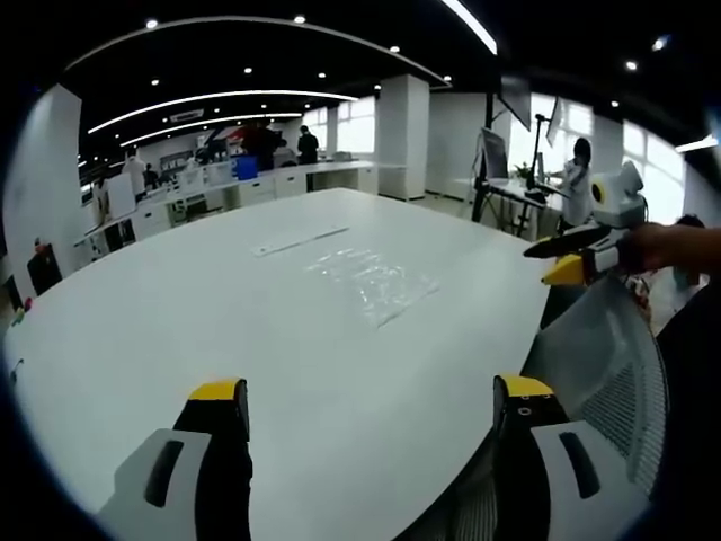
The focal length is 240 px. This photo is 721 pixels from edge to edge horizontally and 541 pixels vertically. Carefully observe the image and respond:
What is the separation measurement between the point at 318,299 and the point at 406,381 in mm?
214

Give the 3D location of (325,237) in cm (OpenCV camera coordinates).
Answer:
(-12.1, -9.8, 66.7)

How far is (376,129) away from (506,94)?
494.3 centimetres

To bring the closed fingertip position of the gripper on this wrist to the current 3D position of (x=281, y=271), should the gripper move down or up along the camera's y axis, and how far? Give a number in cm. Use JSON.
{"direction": "up", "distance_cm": 5.2}

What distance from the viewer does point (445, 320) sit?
0.365 meters

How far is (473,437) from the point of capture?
190mm

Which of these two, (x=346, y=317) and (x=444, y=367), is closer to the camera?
(x=444, y=367)

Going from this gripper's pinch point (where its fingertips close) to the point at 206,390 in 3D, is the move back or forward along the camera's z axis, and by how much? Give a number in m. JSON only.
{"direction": "back", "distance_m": 0.045}

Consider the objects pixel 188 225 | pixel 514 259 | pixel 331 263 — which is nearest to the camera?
pixel 331 263

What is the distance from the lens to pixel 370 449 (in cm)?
18.8

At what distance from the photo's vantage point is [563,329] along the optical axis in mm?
267

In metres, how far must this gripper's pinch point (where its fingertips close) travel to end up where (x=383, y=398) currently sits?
0.153

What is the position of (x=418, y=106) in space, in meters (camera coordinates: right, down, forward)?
(1.028, -3.334, 3.917)

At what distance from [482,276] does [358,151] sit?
5.841 meters

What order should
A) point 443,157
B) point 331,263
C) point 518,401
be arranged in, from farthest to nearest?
point 443,157, point 331,263, point 518,401

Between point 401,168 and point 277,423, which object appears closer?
point 277,423

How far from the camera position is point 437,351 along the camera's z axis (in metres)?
0.308

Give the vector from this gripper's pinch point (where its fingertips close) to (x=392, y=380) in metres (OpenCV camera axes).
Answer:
(0.033, 0.081, 0.143)

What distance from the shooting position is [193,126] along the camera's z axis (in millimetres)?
4065

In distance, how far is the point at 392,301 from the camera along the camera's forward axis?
409 millimetres

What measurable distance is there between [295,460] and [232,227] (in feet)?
2.672

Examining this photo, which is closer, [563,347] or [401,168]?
[563,347]

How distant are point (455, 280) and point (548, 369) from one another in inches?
10.62

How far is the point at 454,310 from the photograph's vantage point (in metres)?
0.387

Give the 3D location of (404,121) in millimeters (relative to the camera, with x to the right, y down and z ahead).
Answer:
(727, -2927, 3955)

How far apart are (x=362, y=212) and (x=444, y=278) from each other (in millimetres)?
524

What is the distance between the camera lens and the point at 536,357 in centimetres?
28.5
